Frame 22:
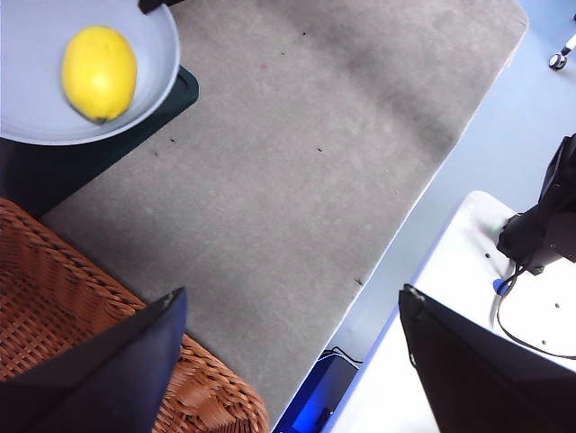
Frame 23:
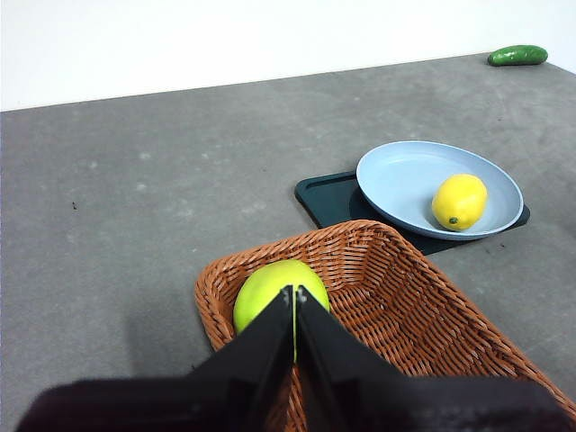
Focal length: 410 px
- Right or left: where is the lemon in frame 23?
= right
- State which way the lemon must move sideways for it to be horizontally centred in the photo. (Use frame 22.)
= right
